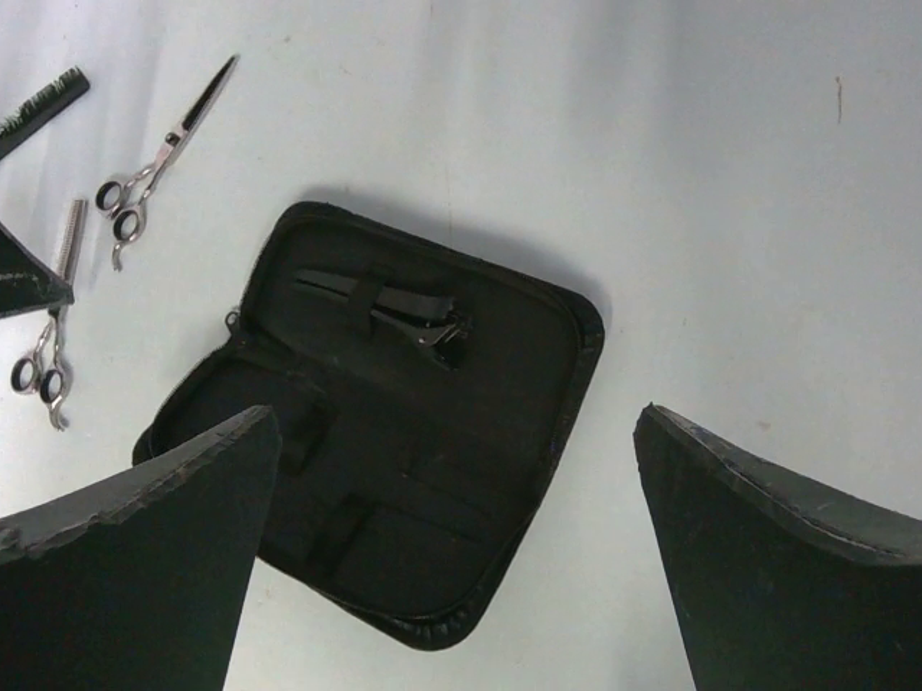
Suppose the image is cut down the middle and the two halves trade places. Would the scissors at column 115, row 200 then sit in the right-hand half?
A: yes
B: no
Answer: A
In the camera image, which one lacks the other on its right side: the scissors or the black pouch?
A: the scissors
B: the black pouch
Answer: B
